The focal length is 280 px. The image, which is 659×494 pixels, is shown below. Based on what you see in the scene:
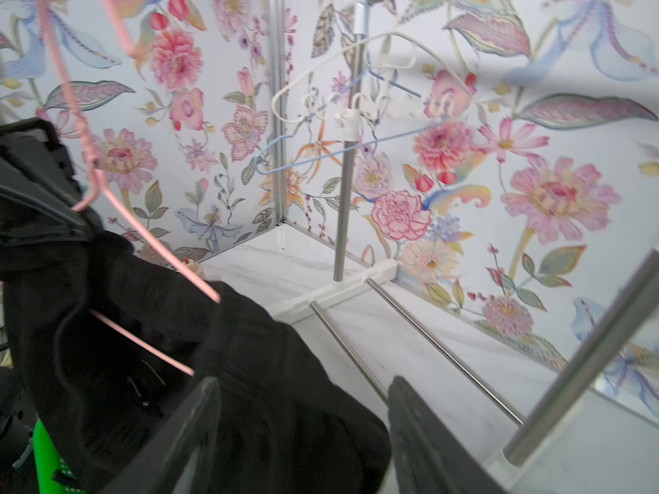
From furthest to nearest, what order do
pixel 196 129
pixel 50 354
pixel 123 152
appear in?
pixel 196 129 > pixel 123 152 > pixel 50 354

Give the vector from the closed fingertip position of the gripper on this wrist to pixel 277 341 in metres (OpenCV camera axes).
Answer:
(-0.020, 0.000, 0.053)

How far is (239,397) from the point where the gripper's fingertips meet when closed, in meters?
0.06

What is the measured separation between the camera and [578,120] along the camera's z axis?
18.66 inches

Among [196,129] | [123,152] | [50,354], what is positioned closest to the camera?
[50,354]

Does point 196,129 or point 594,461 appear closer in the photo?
point 594,461

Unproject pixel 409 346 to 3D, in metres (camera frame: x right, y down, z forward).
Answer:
(0.160, 0.189, 0.596)

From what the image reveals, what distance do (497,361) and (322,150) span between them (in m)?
0.64

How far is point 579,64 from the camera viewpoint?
450 mm

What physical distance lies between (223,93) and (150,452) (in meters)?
0.82

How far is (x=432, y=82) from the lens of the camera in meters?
0.58

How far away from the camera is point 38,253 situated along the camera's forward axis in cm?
19.2

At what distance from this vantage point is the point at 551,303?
0.59m

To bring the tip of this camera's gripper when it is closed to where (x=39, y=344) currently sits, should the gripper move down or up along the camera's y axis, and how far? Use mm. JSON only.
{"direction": "down", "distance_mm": 24}

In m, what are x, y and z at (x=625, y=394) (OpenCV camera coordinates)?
(0.528, 0.246, 0.565)

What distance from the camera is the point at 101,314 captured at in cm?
20.8

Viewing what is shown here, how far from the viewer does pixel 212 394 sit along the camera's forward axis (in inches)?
3.47

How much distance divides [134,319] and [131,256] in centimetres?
4.7

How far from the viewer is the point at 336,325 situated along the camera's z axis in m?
0.62

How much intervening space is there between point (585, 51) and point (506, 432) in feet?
1.81

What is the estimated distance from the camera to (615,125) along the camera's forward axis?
453 mm

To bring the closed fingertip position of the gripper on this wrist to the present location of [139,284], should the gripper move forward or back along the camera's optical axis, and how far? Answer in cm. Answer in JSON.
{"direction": "forward", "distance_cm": 10.6}

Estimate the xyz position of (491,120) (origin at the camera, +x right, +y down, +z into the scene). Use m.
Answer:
(0.300, -0.223, 0.543)

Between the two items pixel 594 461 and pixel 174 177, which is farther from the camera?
pixel 174 177

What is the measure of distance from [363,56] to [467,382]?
0.56 meters

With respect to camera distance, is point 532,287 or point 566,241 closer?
point 566,241

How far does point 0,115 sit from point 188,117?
22.36 inches
